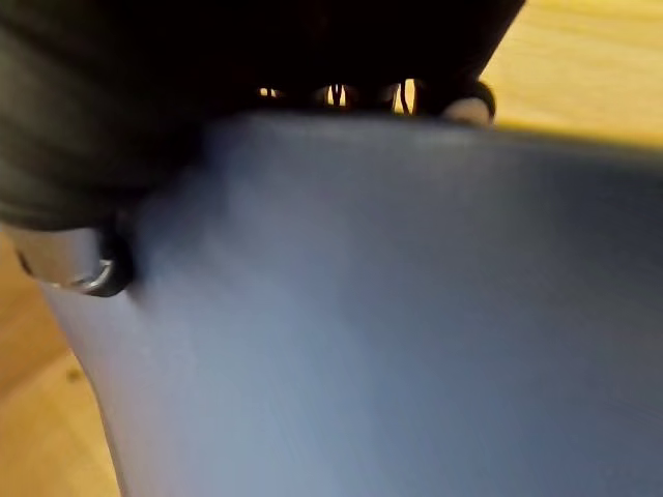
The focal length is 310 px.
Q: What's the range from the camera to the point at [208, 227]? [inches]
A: 3.2
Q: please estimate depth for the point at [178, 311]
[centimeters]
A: 9.7
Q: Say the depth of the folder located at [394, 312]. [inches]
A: 2.6
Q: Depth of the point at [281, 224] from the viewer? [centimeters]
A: 7.3
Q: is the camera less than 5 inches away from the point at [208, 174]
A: Yes
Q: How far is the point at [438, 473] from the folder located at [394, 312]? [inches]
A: 1.4
